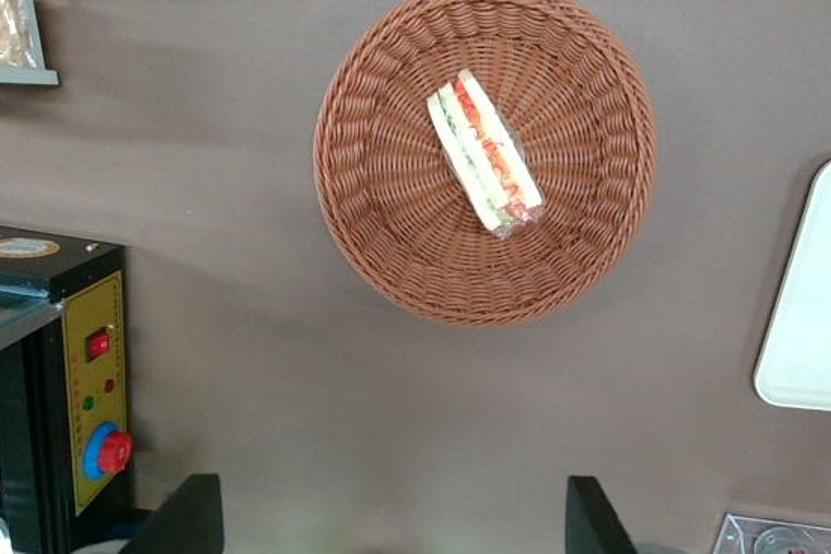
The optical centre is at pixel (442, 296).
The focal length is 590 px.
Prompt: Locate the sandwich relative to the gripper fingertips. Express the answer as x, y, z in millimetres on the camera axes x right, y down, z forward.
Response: (45, -165, 296)

